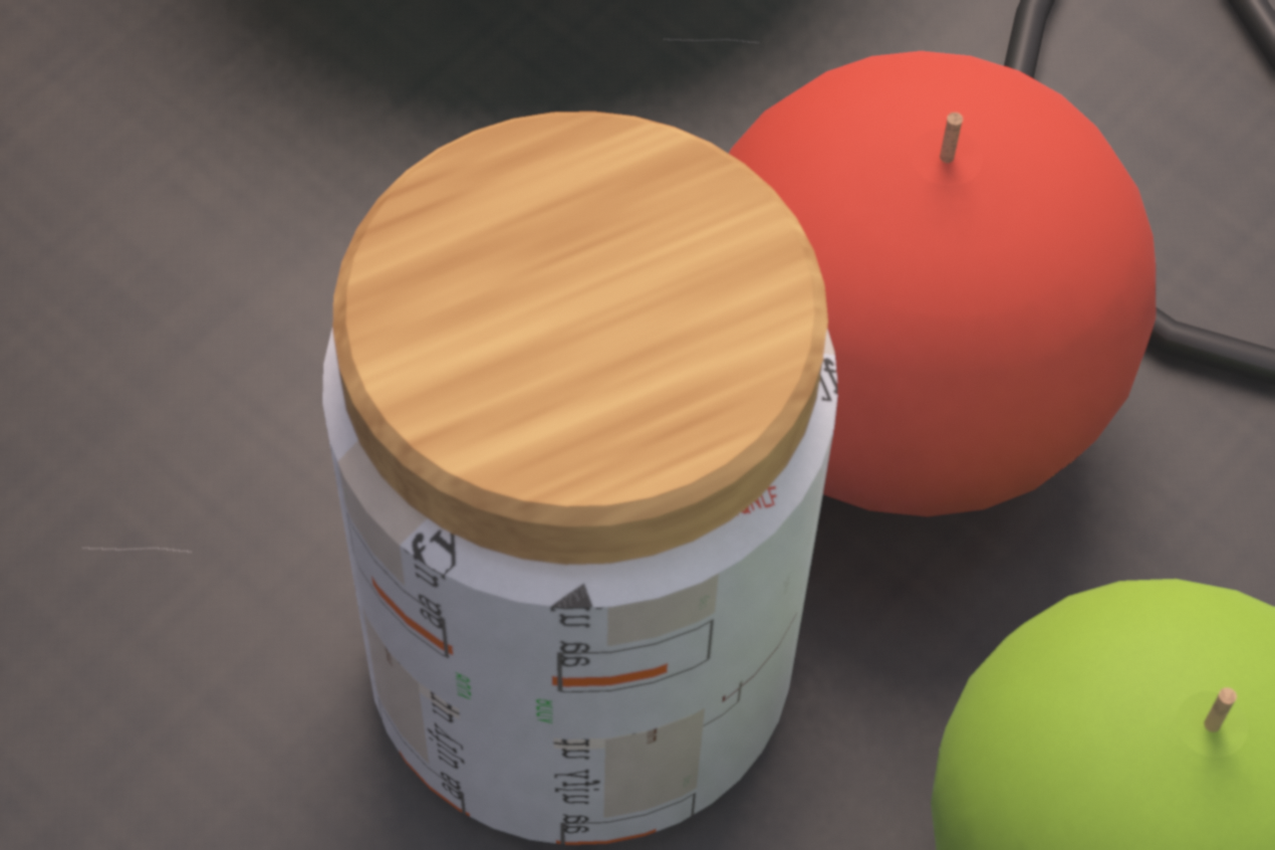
Input: Is it the jar at <580, 468> or the spot at <798, 203> that's farther from the camera?
[A] the spot at <798, 203> [B] the jar at <580, 468>
Output: [A]
Input: Note to self: check how much farther the spot at <373, 51> is from the camera than the spot at <953, 791>.
[A] 127 mm [B] 291 mm [C] 192 mm
Output: [A]
Input: Of the spot at <853, 380> and the spot at <244, 279>, which is a longer way from the camera?
[A] the spot at <853, 380> [B] the spot at <244, 279>
Output: [B]
